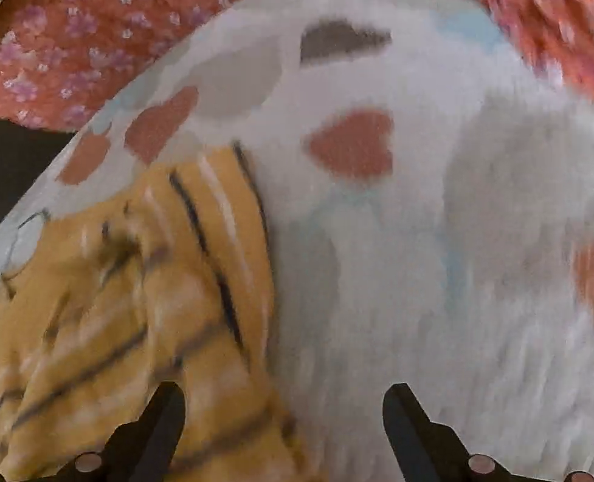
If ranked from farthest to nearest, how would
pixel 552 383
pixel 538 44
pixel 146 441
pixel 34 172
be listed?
pixel 34 172 > pixel 538 44 > pixel 552 383 > pixel 146 441

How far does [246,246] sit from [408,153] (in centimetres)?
10.3

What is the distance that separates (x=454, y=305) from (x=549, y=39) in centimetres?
20.4

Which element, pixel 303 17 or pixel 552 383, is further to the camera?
pixel 303 17

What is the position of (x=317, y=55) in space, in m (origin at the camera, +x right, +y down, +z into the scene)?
(0.016, -0.146, 0.267)

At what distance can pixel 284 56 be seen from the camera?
282 millimetres

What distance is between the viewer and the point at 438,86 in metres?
0.212

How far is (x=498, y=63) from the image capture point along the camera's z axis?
0.203 m

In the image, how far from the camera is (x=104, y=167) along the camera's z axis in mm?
321

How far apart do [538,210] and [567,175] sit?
0.029 meters

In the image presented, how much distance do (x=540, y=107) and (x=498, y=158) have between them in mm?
52

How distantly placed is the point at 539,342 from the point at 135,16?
0.469 metres

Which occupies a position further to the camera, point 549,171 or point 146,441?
point 549,171

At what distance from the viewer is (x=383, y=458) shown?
13.3 cm

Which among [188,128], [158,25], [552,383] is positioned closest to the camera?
[552,383]

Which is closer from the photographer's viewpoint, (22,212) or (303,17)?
(303,17)

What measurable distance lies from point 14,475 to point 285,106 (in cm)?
29.9

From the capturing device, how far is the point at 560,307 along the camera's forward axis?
13.1cm

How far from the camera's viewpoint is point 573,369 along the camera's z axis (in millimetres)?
116

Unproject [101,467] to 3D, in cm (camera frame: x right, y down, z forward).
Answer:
(-4.2, 4.7, 6.1)

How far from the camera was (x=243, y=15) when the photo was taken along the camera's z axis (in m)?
0.347

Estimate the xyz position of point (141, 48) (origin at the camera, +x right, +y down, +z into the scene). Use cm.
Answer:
(-18.2, -23.9, 38.0)

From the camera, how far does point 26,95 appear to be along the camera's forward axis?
35.3cm
